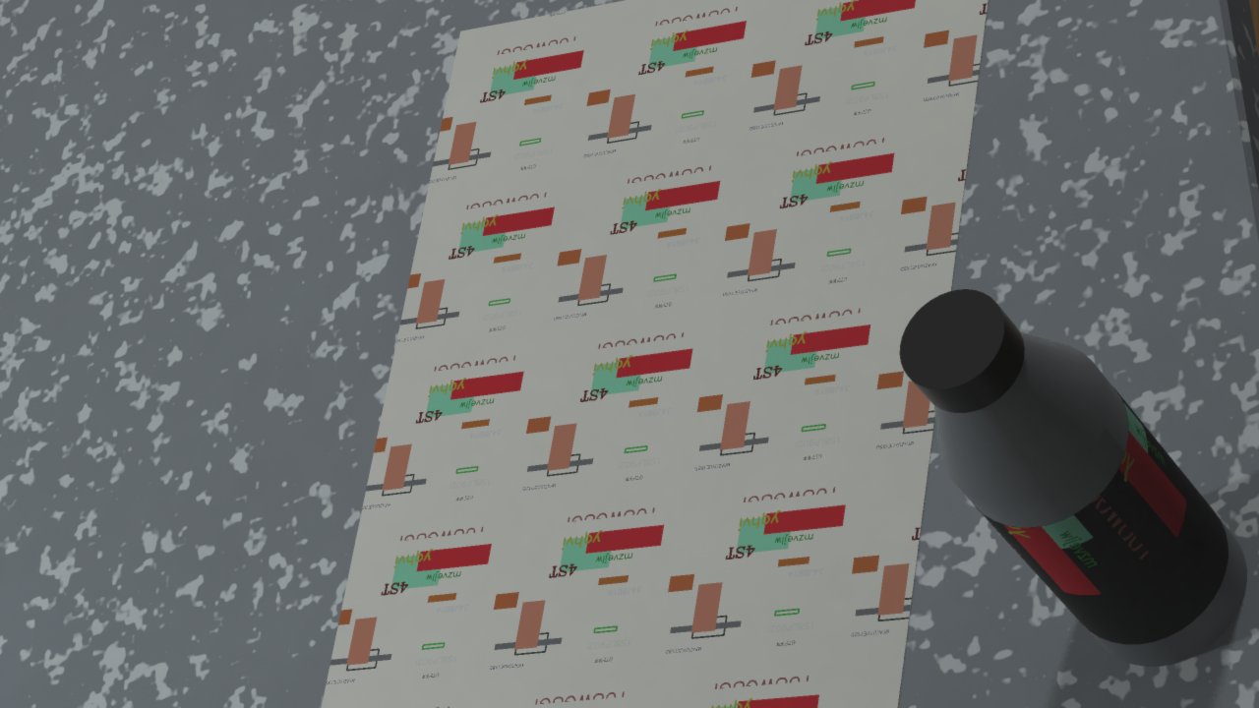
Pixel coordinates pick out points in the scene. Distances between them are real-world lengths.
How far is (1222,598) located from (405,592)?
0.292 meters

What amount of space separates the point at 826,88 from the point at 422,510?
0.634 feet

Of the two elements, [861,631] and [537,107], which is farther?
[537,107]

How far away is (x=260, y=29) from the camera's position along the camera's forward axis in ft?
4.676

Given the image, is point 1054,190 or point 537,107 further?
point 537,107

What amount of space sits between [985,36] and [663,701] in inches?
9.64

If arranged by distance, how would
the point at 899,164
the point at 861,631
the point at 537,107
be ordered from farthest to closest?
the point at 537,107 → the point at 899,164 → the point at 861,631

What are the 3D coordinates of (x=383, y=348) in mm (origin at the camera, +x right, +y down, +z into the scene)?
(-84, -2, 1313)

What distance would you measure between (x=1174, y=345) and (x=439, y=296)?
279 millimetres

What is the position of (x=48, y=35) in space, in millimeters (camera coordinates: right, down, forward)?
(-224, -123, 1484)

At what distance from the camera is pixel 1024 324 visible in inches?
46.58

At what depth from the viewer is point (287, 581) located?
128.1cm

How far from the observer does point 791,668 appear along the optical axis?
3.811ft

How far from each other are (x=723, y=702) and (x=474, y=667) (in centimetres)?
9.6

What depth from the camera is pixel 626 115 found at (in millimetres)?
1311

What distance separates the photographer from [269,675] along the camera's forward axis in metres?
1.264

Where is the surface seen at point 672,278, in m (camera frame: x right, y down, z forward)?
(0.014, -0.025, 1.263)

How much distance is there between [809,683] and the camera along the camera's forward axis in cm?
115.5

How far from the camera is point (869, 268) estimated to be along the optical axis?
1.224 metres

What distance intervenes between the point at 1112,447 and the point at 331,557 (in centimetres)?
34.2

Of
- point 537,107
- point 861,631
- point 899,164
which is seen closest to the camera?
point 861,631

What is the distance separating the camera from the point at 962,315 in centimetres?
100.4
